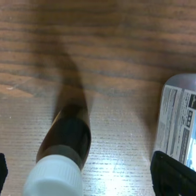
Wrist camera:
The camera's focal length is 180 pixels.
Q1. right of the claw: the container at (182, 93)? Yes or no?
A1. yes

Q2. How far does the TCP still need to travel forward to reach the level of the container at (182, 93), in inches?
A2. 2.2 inches

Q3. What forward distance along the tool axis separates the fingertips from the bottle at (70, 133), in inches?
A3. 1.1 inches

